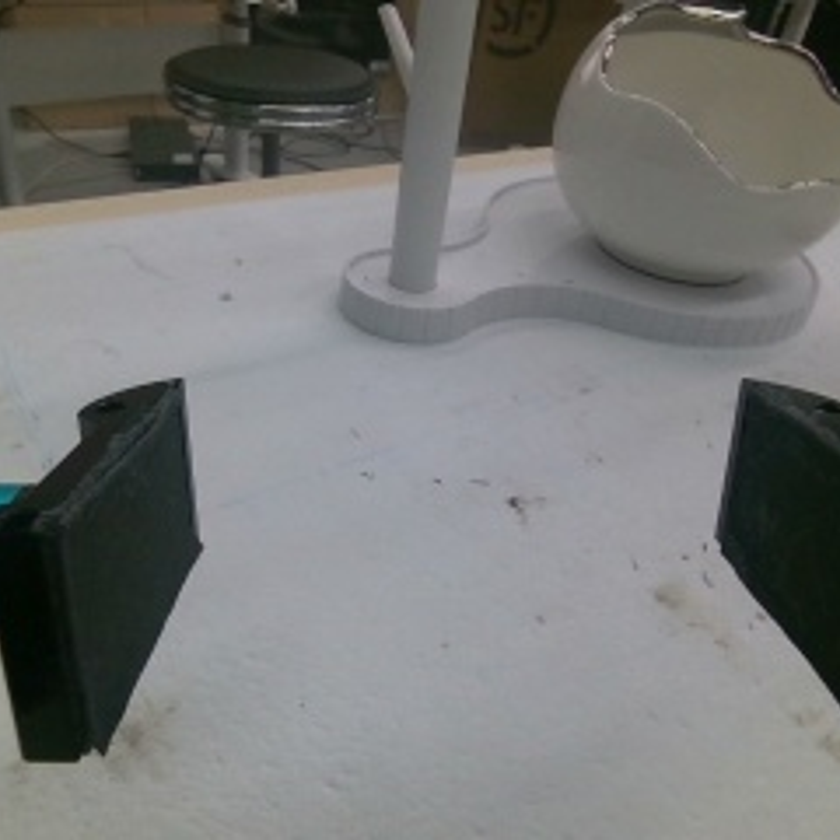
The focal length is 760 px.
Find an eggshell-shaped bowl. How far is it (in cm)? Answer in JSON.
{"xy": [684, 211], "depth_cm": 31.1}
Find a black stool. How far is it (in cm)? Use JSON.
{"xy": [264, 89], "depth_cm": 104.6}
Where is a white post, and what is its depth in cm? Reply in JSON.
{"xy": [414, 218], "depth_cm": 30.0}
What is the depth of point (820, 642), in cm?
8.7
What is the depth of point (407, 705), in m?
0.18
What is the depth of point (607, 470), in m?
0.26
